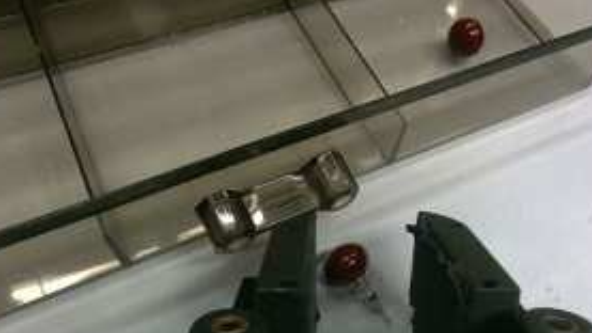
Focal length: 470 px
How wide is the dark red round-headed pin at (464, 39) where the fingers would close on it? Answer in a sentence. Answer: Side to side, the width of the dark red round-headed pin at (464, 39) is about 0.011 m.
